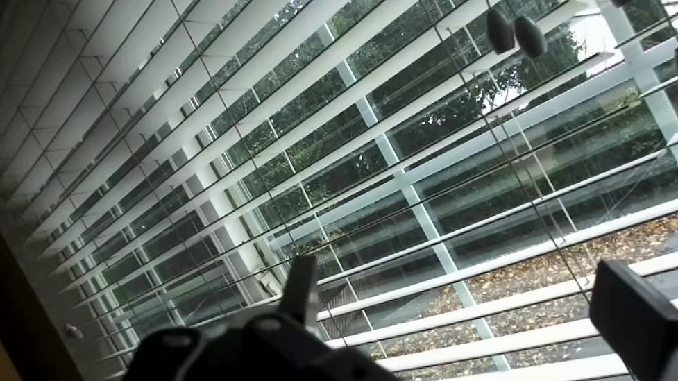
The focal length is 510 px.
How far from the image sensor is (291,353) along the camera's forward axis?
97 mm

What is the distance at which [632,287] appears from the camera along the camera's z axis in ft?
0.425

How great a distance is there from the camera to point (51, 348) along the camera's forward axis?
114.1cm

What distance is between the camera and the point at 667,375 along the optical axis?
86 mm

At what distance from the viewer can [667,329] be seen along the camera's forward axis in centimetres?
10.9

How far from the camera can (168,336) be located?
0.345 feet

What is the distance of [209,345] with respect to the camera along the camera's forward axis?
10.9 cm

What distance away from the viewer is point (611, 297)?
0.463 feet

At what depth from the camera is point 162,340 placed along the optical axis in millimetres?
103
